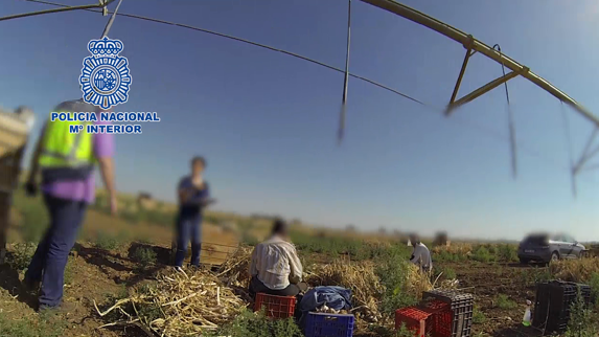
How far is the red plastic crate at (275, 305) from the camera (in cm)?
364.5
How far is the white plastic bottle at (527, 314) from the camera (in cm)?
480.9
